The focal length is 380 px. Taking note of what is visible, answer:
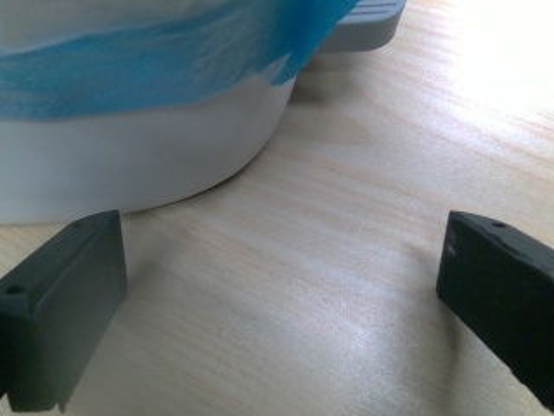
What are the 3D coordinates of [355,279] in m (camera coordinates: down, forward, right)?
(0.021, 0.111, 0.023)

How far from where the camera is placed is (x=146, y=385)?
0.302 ft

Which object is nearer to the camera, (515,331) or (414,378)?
(515,331)

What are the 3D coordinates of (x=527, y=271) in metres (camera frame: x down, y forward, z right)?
(0.011, 0.067, 0.042)

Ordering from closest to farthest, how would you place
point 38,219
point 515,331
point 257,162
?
point 515,331 → point 38,219 → point 257,162

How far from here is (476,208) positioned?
0.127 metres

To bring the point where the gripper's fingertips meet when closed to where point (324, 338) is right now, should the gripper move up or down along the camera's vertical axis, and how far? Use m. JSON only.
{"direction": "down", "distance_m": 0.029}

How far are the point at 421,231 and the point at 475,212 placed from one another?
21 mm

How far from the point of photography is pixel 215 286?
0.346 feet

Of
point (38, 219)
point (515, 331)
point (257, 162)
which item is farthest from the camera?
point (257, 162)

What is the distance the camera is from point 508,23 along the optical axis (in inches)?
6.60

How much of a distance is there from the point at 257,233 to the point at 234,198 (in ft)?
0.046

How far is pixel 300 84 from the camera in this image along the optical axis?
0.476 ft

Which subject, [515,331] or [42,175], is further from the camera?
[42,175]

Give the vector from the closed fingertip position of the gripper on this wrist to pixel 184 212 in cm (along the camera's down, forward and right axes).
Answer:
(-0.5, 0.4, -2.9)

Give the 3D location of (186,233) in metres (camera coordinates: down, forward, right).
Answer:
(0.008, 0.113, -0.028)

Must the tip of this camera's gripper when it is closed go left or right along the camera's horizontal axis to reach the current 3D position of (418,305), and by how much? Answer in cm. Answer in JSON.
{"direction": "right", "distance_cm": 3.9}

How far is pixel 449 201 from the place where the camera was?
0.127 metres

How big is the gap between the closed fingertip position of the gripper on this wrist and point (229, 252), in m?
0.016

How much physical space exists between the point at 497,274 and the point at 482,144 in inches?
3.13

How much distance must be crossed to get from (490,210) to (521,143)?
3.2cm

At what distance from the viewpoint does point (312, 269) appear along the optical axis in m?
0.111

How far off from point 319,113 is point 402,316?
75 millimetres

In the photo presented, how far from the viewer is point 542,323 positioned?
6.5 centimetres

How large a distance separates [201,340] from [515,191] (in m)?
0.112

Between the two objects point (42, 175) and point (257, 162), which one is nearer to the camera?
point (42, 175)

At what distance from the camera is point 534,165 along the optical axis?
0.136 m
